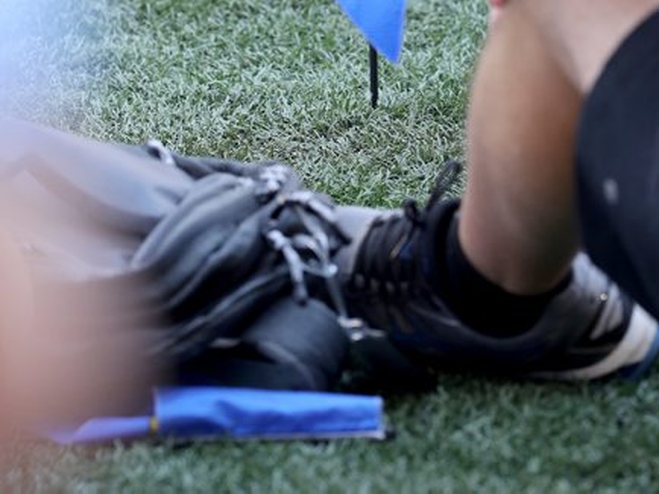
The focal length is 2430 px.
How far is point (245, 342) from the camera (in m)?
1.947
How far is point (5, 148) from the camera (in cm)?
195.1
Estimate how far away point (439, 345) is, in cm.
196.8
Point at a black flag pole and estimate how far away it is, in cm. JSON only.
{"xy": [374, 57], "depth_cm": 231.3}
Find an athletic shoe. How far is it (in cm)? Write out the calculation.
Location: (447, 341)
Edge pixels: (337, 256), (653, 359)
Size in the image = √((653 - 337)² + (359 - 256)²) = 332 px
True size ≈ 26.9 cm
Distance = focal length × true size / size in the image = 2430 × 26.9 / 332 = 196.9 cm
